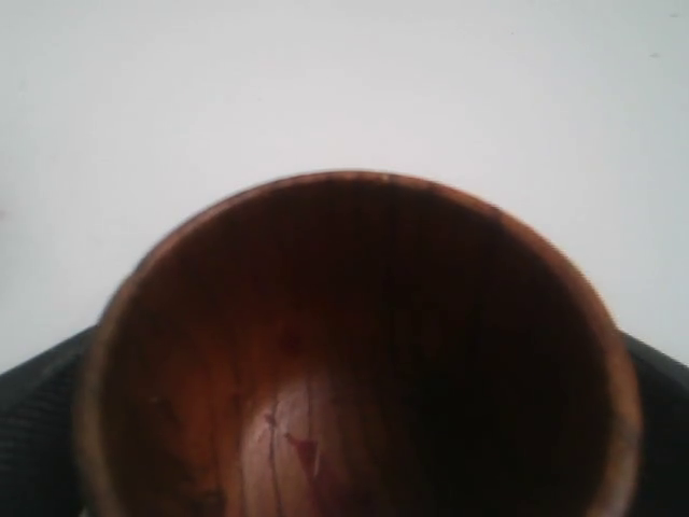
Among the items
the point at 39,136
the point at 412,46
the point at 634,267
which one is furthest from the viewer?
the point at 412,46

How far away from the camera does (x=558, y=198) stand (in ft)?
0.667

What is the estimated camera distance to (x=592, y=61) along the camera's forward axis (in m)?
0.273

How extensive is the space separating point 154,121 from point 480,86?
152 millimetres

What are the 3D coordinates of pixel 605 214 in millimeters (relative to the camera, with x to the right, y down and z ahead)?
(97, -8, 198)

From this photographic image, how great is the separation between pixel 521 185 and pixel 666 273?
58mm

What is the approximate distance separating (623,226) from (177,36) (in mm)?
235

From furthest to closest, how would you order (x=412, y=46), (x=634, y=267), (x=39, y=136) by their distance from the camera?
(x=412, y=46)
(x=39, y=136)
(x=634, y=267)

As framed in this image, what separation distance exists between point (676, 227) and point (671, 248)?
0.011m

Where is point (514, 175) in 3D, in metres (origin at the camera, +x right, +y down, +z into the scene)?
(0.068, -0.025, 0.212)

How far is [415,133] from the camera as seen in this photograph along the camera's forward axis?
0.756 ft

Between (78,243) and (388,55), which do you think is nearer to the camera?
(78,243)

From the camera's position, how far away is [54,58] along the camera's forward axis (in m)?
0.267

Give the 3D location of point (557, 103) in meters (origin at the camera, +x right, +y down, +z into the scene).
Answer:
(0.099, -0.062, 0.247)

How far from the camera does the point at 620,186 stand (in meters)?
0.209

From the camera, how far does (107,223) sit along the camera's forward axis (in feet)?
0.626

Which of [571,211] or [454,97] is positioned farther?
[454,97]

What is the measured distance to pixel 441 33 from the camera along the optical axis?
0.291 metres

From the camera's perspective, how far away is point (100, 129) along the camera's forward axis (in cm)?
22.8

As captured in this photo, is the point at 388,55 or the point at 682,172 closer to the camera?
the point at 682,172

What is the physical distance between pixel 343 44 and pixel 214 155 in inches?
4.25

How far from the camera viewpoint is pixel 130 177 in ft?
0.683

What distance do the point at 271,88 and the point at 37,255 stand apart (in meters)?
0.126
